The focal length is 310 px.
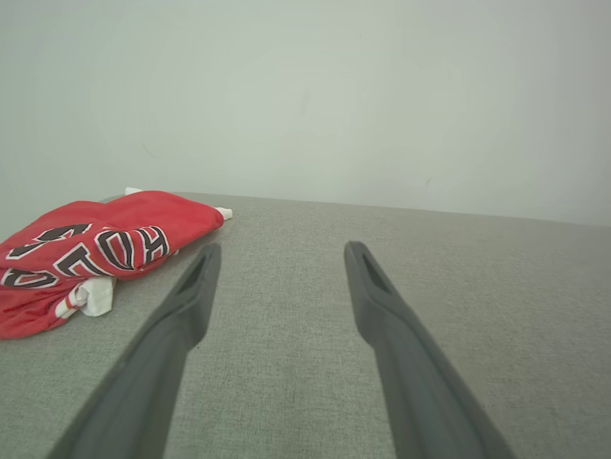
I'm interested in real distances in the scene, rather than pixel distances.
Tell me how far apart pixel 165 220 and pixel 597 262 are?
48.9 centimetres

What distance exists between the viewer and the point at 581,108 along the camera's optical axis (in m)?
0.58

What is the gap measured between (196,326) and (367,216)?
368 millimetres

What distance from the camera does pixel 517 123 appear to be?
58.7 cm

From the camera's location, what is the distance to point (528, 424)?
0.648ft

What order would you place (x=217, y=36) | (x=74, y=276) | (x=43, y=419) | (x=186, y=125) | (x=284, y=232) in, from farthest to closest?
(x=186, y=125)
(x=217, y=36)
(x=284, y=232)
(x=74, y=276)
(x=43, y=419)

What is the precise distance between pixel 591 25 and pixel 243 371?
753mm

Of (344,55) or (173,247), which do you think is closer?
(173,247)

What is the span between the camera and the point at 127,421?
0.05m

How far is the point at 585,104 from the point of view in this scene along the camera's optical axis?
575 mm

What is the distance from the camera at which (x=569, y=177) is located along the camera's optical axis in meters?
0.64

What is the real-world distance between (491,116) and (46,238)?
693 millimetres

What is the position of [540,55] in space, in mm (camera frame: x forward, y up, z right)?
(537, 298, 403)

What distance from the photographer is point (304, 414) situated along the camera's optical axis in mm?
188

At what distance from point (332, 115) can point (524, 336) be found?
448mm

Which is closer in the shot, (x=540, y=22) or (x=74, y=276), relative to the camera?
(x=74, y=276)

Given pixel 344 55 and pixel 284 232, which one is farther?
pixel 344 55

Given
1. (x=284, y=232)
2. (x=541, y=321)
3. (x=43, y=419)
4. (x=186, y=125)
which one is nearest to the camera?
(x=43, y=419)

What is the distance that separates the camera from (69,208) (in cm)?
32.1

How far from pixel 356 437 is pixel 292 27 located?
56.5 centimetres

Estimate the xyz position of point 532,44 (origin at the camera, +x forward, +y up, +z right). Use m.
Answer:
(0.529, 0.313, 0.386)

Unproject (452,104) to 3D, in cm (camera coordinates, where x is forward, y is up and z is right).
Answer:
(56.9, 22.5, 26.4)

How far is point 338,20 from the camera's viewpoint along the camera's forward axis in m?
0.50
